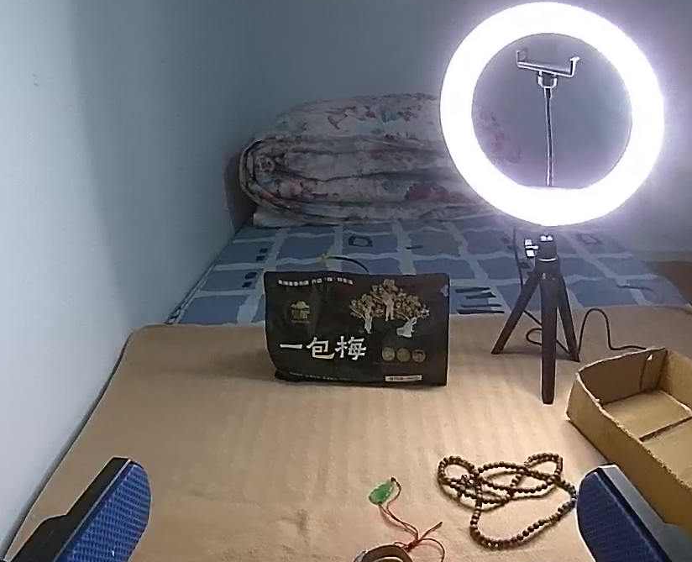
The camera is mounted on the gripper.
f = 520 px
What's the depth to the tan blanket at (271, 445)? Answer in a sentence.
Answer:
The z-distance from the camera to the tan blanket at (271, 445) is 22.0 inches.
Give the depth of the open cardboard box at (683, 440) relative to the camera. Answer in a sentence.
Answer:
The camera's distance to the open cardboard box at (683, 440) comes out to 19.2 inches.
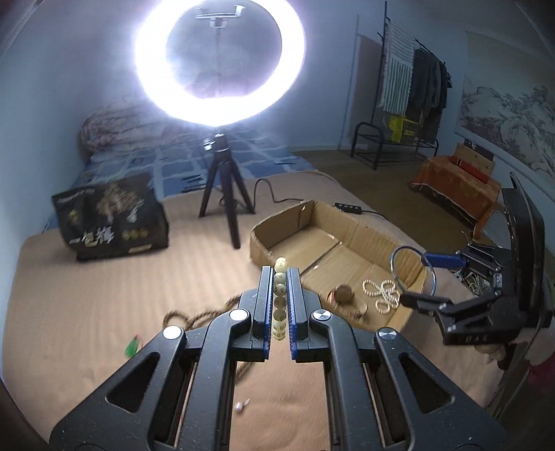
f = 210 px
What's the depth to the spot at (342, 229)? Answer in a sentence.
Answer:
The z-distance from the camera to the spot at (342, 229) is 15.6 inches.
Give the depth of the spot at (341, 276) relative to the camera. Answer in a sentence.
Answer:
The camera's distance to the spot at (341, 276) comes out to 13.2 inches.
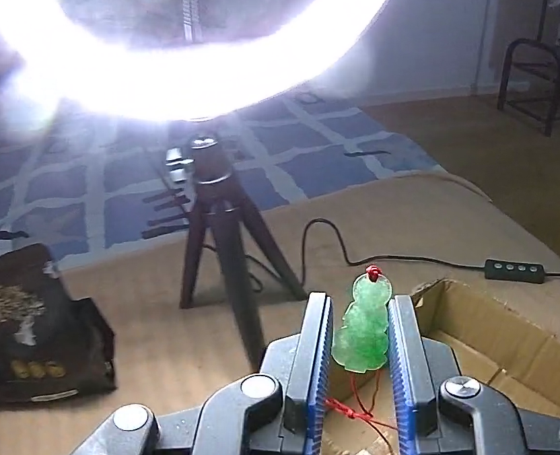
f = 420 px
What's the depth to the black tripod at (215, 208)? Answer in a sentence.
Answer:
The z-distance from the camera to the black tripod at (215, 208) is 11.3 inches.
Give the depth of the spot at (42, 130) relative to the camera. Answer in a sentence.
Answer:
The camera's distance to the spot at (42, 130) comes out to 33.7 inches.
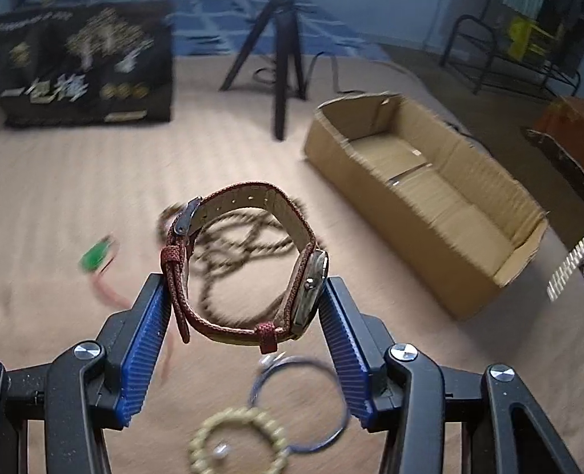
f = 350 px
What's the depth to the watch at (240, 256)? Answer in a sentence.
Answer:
The z-distance from the camera to the watch at (240, 256) is 11.4 inches.
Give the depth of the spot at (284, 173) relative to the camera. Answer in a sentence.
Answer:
The camera's distance to the spot at (284, 173) comes out to 14.6 inches.
